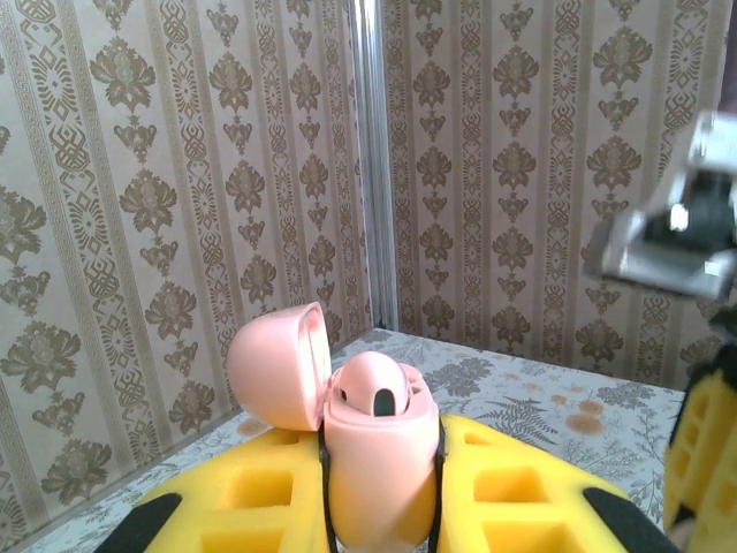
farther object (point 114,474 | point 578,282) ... Point 578,282.
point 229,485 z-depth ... 2.6 inches.
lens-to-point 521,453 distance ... 2.9 inches.
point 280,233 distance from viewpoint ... 27.2 inches.
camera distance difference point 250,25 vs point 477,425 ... 20.5 inches.
